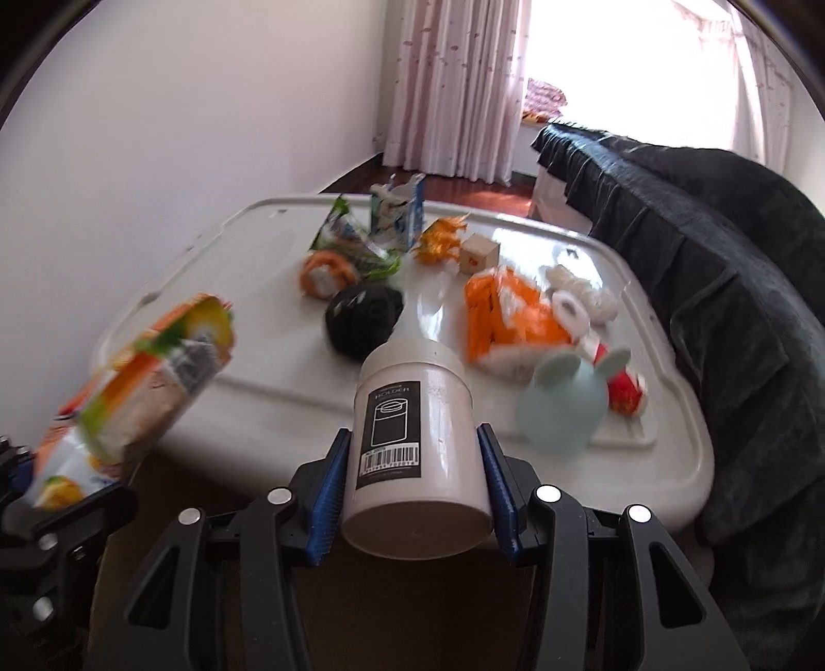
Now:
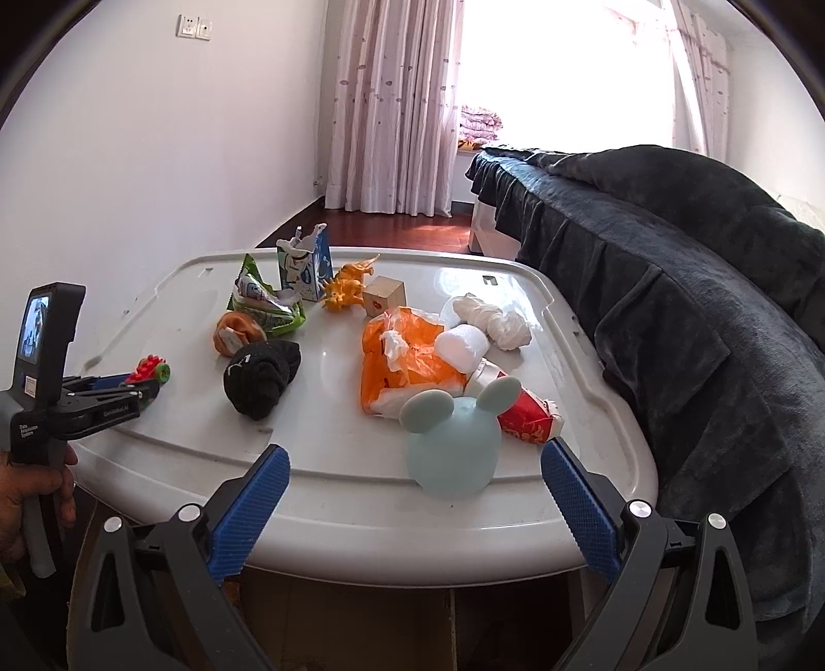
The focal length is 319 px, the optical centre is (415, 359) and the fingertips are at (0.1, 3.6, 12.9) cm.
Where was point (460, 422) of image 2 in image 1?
[580, 384]
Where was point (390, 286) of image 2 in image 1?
[487, 245]
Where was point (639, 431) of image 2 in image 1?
[702, 419]
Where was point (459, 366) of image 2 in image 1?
[571, 331]
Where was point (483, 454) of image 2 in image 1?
[595, 417]
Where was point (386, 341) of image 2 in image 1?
[501, 298]
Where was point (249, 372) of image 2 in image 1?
[362, 314]
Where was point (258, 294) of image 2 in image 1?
[354, 236]
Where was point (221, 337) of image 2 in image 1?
[311, 277]
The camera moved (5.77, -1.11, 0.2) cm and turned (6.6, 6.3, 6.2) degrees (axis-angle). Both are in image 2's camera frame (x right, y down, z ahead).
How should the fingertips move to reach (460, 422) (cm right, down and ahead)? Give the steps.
Match in image 1: (580, 384)
Lens distortion: too large to triangulate
Depth by eye ≈ 18.1 cm
Right of the camera = (x - centre x) · depth / focal length = (460 - 415) · 18.1 / 319 = 2.6 cm
Down from the camera = (y - centre y) · depth / focal length = (422 - 359) · 18.1 / 319 = 3.6 cm
From the fingertips = (right, down, depth) - fingertips = (2.6, 3.6, 18.1) - (0.1, 3.6, 12.9) = (2.5, 0.0, 5.2) cm
Between the fingers? no
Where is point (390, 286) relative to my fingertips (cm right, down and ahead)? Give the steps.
Match in image 1: (487, 245)
Lens distortion: too large to triangulate
Depth by eye ≈ 34.0 cm
Right of the camera ≈ -2.8 cm
Down from the camera ≈ -7.9 cm
From the fingertips = (right, down, depth) - fingertips = (-2.8, -7.9, 34.0) - (0.1, 3.6, 12.9) = (-2.9, -11.5, 21.1) cm
Between the fingers? no
